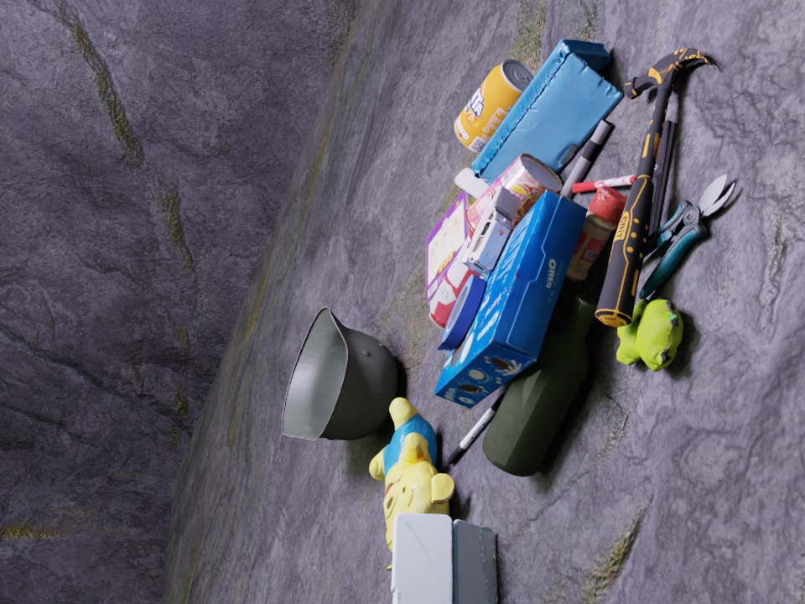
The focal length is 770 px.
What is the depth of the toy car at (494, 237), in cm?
93.7
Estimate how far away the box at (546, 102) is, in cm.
102.2
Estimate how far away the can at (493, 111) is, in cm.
118.2
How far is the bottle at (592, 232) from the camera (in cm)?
87.4
